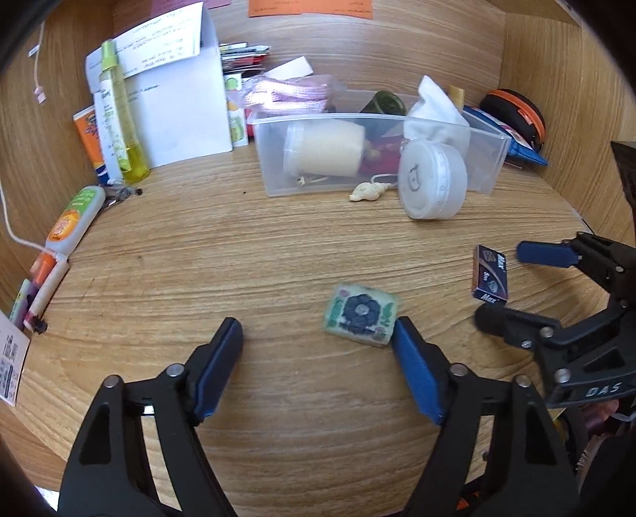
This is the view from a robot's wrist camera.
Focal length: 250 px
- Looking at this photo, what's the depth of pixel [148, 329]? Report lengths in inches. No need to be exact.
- 5 inches
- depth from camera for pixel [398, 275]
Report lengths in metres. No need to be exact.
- 0.15 metres
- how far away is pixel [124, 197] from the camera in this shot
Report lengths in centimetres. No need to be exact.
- 22 centimetres
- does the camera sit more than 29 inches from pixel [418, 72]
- no
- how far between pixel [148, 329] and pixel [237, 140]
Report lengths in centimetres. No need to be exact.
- 28 centimetres
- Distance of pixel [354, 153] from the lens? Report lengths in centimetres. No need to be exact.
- 19 centimetres
